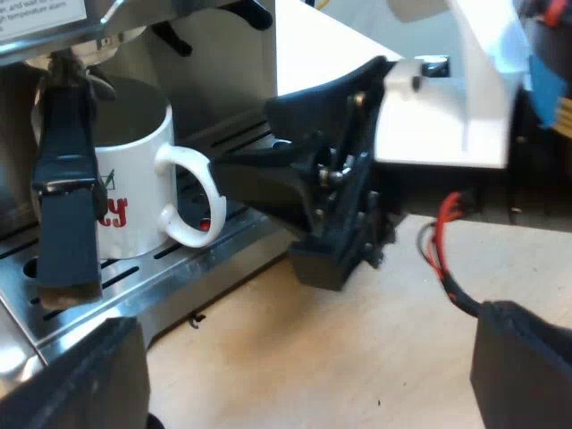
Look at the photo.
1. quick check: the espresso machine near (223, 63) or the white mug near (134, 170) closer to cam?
white mug
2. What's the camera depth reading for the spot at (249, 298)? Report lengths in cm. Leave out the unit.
42.8
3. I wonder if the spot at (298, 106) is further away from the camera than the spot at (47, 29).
yes
